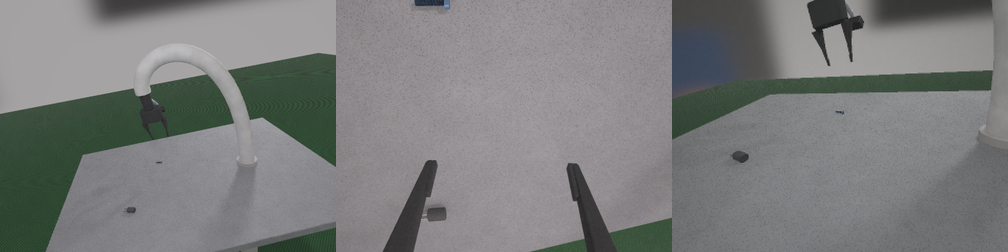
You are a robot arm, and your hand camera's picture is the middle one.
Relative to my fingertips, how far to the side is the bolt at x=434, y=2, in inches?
left 2.5 in

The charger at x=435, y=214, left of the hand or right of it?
left

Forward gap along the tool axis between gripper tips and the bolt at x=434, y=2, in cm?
approximately 15.5 cm

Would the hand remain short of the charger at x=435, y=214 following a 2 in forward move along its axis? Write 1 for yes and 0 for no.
1

